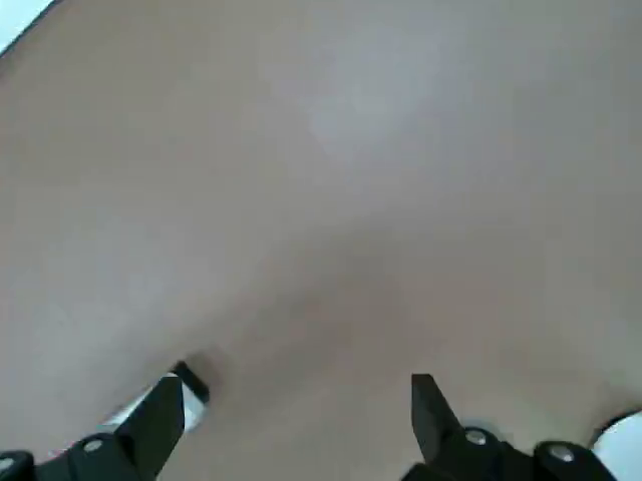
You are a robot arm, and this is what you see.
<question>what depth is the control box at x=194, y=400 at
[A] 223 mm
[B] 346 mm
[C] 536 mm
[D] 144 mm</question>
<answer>[C] 536 mm</answer>
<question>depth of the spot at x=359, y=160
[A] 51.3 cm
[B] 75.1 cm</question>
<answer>[A] 51.3 cm</answer>
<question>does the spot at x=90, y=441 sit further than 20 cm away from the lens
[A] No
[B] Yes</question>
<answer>[A] No</answer>
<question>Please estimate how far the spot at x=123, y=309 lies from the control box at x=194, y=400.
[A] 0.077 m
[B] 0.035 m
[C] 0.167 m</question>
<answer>[C] 0.167 m</answer>
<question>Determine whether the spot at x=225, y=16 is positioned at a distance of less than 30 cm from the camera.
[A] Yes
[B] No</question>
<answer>[B] No</answer>
